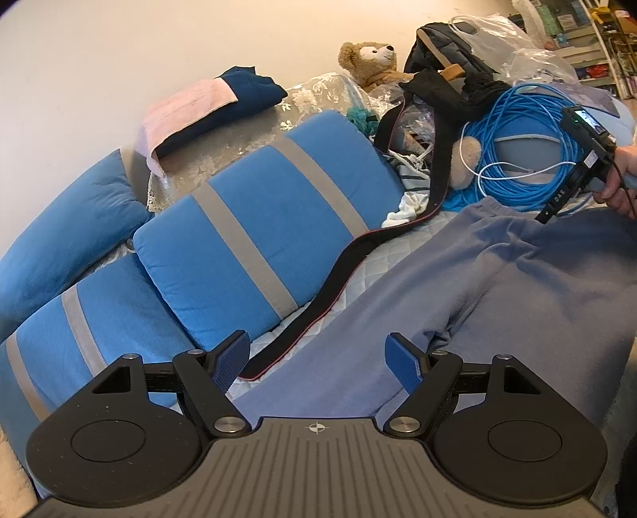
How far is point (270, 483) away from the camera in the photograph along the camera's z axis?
1.75 inches

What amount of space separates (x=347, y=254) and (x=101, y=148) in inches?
32.34

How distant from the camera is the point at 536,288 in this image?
0.951 ft

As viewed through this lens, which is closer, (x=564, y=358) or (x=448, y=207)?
(x=564, y=358)

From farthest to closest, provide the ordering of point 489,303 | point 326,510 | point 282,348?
point 282,348 → point 489,303 → point 326,510

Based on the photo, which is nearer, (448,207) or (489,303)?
(489,303)

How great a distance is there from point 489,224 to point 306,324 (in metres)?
0.360

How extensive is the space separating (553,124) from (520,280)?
0.388 metres

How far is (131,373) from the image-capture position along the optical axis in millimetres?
78

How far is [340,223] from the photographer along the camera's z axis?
24.83 inches

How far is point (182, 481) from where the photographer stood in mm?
41

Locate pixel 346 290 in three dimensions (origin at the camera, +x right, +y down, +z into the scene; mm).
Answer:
(56, 39, 552)

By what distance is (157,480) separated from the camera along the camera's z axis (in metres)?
0.040

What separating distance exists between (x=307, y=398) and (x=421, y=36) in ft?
4.005

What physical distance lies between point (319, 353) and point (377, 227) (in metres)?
0.336

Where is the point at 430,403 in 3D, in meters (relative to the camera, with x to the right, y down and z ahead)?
(0.031, 0.036, 0.071)

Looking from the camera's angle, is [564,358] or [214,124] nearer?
[564,358]

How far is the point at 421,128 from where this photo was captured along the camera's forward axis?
0.633 meters

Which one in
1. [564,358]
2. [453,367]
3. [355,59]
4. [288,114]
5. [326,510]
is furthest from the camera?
[355,59]

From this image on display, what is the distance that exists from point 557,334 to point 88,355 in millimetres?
748

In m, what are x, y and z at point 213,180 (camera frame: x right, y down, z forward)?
(-0.229, -0.196, 0.610)

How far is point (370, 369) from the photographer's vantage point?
14.25 inches

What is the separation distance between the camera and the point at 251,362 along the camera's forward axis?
50.7 centimetres
